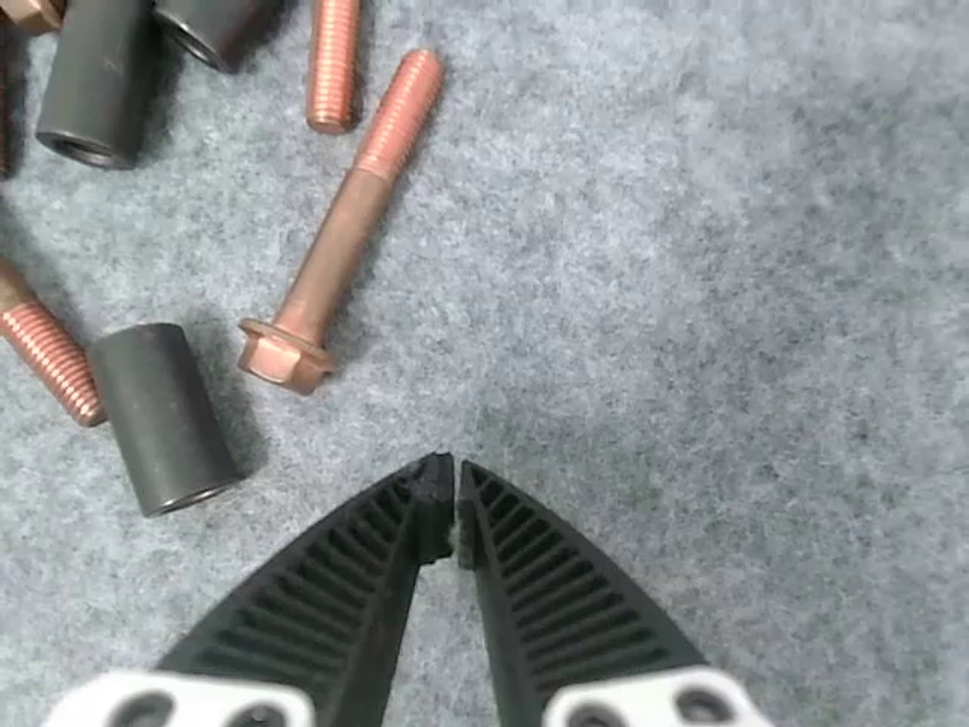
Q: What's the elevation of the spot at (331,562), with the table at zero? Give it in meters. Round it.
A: 0.04
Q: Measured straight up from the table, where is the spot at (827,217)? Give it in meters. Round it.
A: 0.00
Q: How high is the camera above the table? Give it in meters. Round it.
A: 0.14
